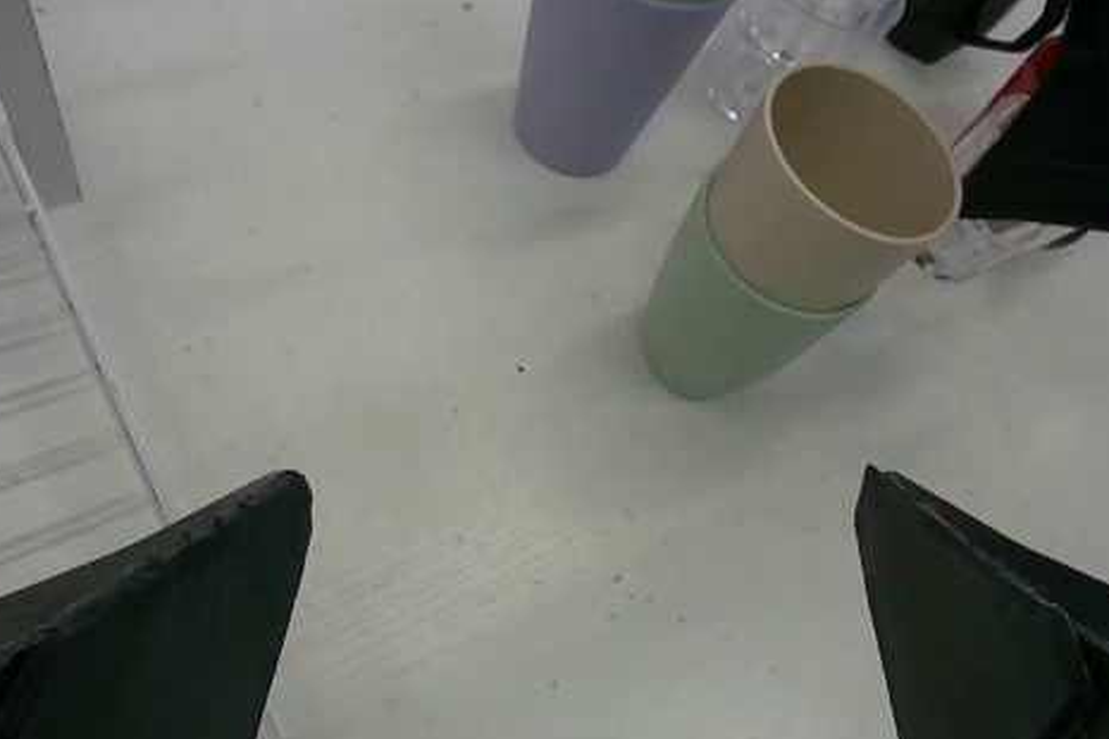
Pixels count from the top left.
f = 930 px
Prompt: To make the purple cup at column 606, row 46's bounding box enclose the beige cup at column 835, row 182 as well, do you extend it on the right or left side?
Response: Right.

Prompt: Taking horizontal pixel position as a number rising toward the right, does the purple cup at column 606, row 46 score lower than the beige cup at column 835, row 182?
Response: Yes.

